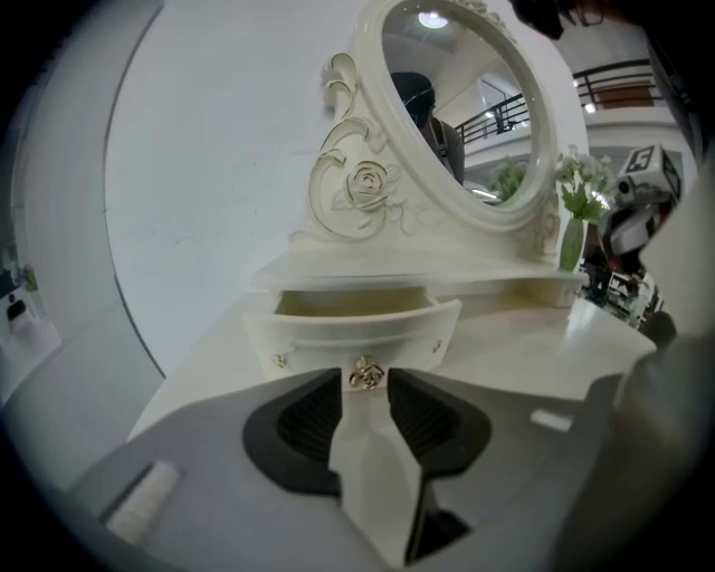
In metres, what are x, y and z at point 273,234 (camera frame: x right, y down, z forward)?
(-0.149, -0.092, 0.265)

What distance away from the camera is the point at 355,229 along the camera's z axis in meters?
0.243

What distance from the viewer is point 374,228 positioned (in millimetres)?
249

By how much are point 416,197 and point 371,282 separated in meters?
0.189

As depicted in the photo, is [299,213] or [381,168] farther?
[299,213]

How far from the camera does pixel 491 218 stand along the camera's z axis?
0.850ft

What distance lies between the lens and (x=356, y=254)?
0.769ft

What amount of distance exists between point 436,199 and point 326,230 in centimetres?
18.1

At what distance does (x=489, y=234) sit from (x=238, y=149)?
1.628ft

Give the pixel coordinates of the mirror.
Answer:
[470,101]

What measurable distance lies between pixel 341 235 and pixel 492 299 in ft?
1.053

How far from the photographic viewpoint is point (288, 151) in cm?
22.6

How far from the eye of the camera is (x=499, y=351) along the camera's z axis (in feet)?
0.597

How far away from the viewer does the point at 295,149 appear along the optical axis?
0.226 metres

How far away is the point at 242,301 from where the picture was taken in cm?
29.0

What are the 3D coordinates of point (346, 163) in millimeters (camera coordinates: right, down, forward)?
(-18, -175, 206)

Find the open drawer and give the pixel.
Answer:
[334,332]

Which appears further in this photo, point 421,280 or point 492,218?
point 492,218

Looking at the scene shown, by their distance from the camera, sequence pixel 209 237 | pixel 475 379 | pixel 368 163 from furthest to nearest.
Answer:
pixel 209 237 → pixel 368 163 → pixel 475 379
